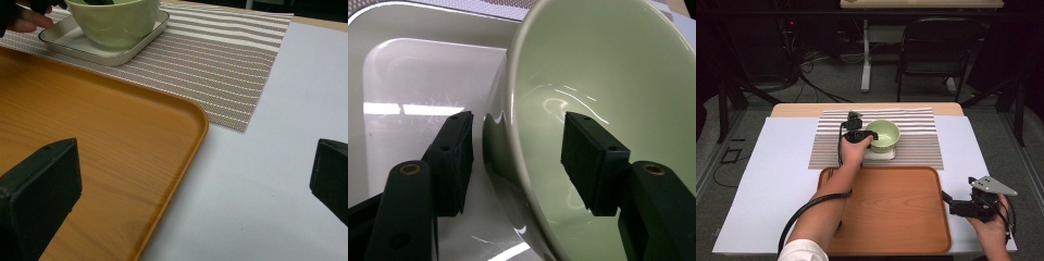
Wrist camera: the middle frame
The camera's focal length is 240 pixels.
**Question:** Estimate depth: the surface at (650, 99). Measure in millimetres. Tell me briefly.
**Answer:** Looks like 129 millimetres.

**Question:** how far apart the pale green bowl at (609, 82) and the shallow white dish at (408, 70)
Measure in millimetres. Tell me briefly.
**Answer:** roughly 105 millimetres

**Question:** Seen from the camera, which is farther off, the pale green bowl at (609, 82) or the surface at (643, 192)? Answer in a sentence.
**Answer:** The pale green bowl at (609, 82) is the farther one.

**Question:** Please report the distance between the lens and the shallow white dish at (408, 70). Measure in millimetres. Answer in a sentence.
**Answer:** The camera is 112 millimetres from the shallow white dish at (408, 70).

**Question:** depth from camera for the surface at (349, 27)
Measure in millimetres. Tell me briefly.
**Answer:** Looks like 89 millimetres.

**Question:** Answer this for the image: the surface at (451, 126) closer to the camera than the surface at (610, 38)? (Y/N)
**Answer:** Y.

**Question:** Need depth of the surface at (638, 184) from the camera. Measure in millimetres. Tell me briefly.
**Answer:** 65 millimetres, roughly.

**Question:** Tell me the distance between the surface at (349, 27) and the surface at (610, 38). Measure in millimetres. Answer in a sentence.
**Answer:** It comes to 111 millimetres.

